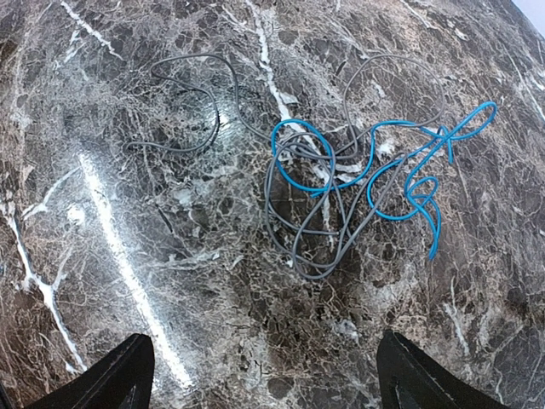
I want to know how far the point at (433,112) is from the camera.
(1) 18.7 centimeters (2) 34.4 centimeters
1
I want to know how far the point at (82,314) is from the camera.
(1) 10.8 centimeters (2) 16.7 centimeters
2
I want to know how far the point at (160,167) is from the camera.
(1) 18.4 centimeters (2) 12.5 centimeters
1
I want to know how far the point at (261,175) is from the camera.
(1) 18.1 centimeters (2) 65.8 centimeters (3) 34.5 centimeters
1
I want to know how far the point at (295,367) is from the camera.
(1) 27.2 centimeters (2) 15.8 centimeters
2
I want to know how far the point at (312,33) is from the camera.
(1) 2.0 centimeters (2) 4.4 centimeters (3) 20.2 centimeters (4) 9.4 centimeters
3
